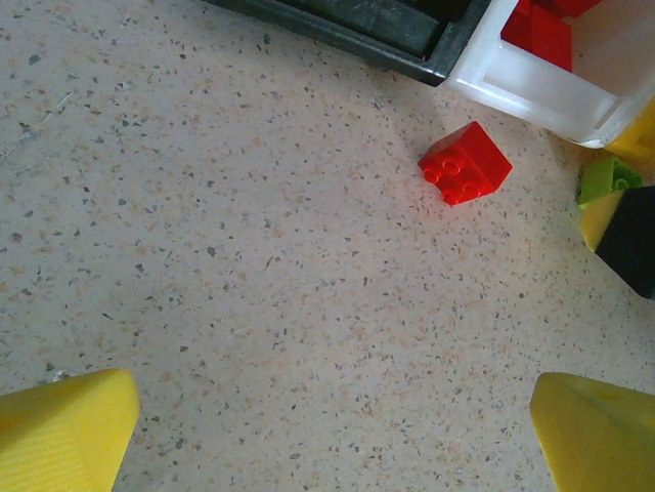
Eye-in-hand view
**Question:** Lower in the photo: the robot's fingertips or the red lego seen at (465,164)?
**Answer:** the robot's fingertips

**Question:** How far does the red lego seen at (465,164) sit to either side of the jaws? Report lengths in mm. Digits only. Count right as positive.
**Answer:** 63

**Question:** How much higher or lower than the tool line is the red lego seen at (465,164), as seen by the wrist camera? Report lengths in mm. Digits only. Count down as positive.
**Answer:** -20

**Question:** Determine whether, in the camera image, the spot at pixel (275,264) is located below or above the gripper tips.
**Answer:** above

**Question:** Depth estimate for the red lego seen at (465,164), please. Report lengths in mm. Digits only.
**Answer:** 192

